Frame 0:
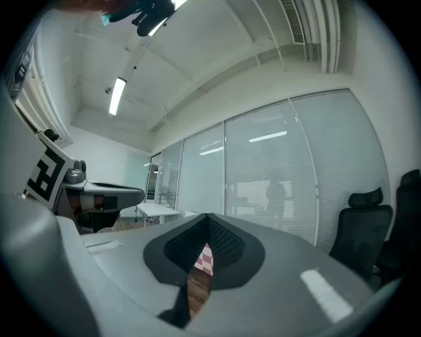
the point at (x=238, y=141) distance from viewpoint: 134 centimetres
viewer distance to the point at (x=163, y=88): 188 centimetres
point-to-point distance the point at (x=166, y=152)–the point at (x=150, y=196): 176 centimetres
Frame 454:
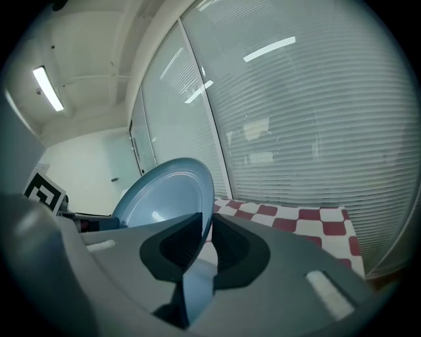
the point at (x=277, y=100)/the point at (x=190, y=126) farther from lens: the point at (x=190, y=126)
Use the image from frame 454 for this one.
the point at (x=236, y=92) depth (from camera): 37 centimetres
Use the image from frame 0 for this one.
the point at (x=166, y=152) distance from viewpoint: 258 centimetres
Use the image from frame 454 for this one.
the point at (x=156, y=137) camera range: 103 centimetres
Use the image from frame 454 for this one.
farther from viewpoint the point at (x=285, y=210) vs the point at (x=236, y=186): the point at (x=236, y=186)
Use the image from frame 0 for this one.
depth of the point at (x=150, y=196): 306 centimetres
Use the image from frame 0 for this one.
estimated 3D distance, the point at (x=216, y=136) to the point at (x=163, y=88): 183 centimetres
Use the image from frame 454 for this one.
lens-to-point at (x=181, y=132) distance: 70 centimetres
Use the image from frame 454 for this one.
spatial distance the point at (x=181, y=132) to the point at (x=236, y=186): 54 centimetres
